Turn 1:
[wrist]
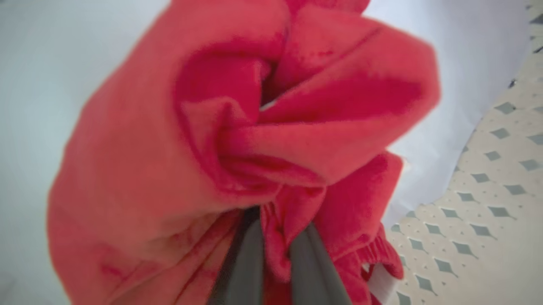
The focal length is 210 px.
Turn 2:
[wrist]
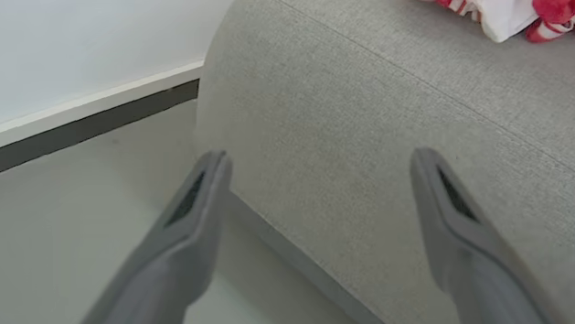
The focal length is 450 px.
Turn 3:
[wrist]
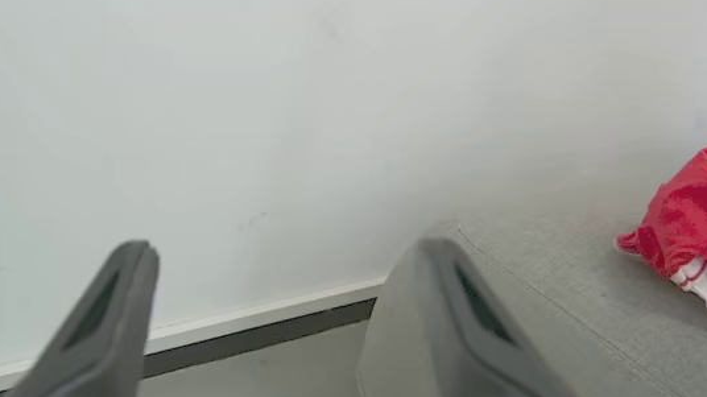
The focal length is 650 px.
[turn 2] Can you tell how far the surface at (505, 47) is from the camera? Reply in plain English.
The camera is 14.0 in from the surface at (505, 47).
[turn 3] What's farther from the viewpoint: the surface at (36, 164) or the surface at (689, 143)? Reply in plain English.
The surface at (689, 143) sits farther back.
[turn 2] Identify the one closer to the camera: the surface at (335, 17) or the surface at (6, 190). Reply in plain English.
The surface at (335, 17) is nearer the lens.
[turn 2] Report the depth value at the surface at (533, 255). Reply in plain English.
It's roughly 12.0 in from the lens.
